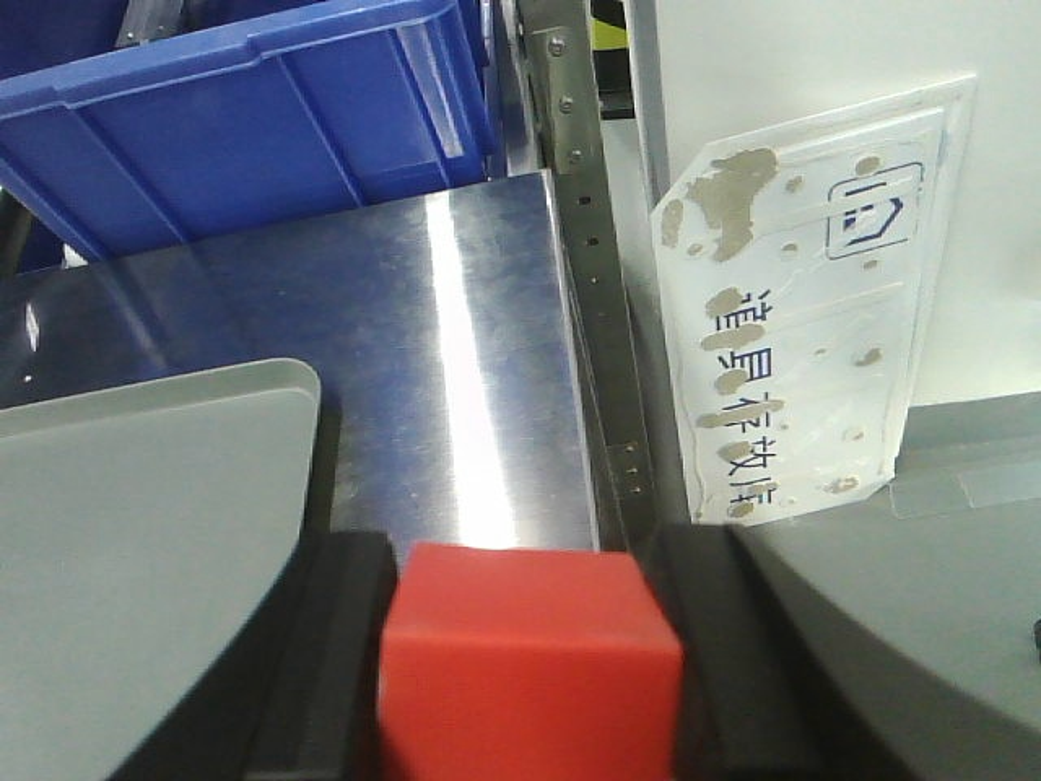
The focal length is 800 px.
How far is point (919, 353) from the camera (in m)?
1.018
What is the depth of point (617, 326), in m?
0.856
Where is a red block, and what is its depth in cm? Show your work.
Position in the image: (532, 663)
Endpoints: (383, 663), (680, 663)
Size in pixels = 680 - 383 = 297 px
Real size ≈ 3.2 cm
Distance = focal length * real size / size in pixels = 800 * 3.2 / 297 = 8.6 cm
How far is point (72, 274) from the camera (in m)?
0.597
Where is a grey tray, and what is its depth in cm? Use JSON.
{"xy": [153, 495], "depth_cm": 42.1}
